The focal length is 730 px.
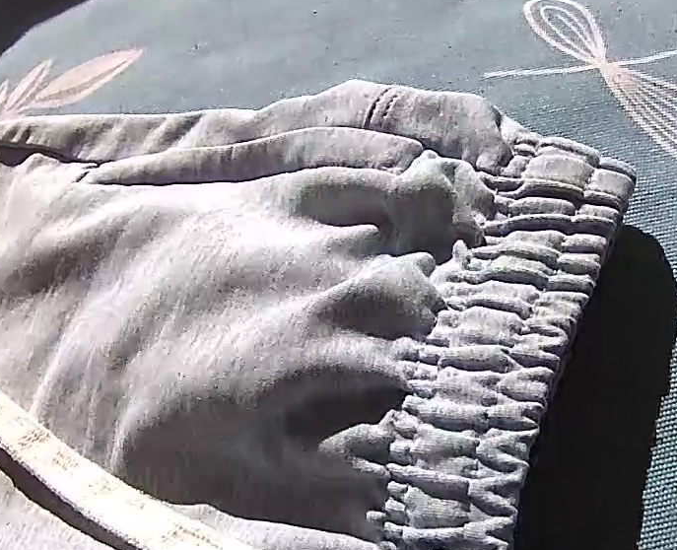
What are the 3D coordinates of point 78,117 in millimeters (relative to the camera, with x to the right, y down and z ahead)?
(-117, -72, 310)

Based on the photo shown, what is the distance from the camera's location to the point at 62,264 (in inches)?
10.11

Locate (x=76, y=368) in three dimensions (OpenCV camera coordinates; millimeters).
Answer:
(-85, 27, 225)

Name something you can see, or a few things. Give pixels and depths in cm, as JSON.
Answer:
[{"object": "gathered elastic waistband", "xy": [502, 338], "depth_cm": 15.4}, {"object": "cream drawstring", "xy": [98, 486], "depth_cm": 18.5}]

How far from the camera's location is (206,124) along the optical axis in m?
0.272

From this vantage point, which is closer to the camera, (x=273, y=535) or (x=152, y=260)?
(x=273, y=535)

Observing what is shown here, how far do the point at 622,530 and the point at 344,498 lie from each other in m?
0.068

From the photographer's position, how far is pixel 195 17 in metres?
0.351

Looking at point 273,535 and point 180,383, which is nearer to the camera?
point 273,535

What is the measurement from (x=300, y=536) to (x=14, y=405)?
12.9cm

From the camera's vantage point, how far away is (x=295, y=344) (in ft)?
0.553

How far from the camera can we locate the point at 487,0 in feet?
0.959

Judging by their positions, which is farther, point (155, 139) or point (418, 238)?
point (155, 139)

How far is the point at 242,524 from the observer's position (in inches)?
6.33

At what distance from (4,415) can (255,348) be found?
0.367 ft

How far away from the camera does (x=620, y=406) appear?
176mm

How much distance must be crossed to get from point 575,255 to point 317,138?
99mm

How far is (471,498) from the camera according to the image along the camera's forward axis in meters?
0.135
